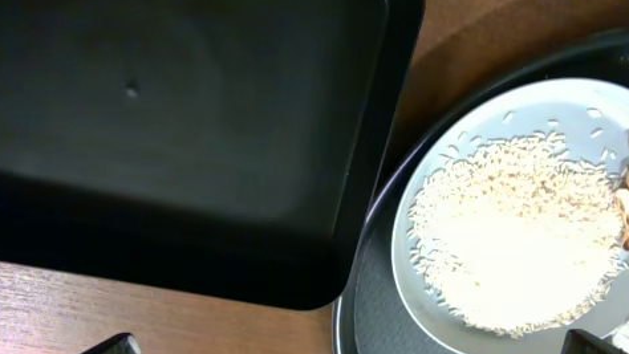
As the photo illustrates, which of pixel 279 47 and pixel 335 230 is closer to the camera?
pixel 279 47

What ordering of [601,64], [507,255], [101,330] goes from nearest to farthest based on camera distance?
[601,64]
[507,255]
[101,330]

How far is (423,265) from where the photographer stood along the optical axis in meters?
0.264

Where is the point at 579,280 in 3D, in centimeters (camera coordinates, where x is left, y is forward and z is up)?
(-17.7, 26.8, -6.9)

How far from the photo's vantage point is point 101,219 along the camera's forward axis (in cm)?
26.6

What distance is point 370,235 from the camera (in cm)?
25.8

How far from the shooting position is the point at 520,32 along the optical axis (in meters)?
0.234

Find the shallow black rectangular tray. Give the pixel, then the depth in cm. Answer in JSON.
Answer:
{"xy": [155, 109], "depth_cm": 24.7}

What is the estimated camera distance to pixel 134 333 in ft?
0.965

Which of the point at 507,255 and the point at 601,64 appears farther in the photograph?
the point at 507,255

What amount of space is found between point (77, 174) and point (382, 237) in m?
0.181

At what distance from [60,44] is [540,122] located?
0.862 ft

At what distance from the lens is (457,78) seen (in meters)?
0.241

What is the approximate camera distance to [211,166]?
10.08 inches

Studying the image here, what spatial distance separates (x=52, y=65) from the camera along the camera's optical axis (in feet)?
0.792

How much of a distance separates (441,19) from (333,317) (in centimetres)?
18.6

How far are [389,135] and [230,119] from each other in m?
0.092

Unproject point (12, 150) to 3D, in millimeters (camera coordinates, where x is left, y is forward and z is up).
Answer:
(167, 255, 14)
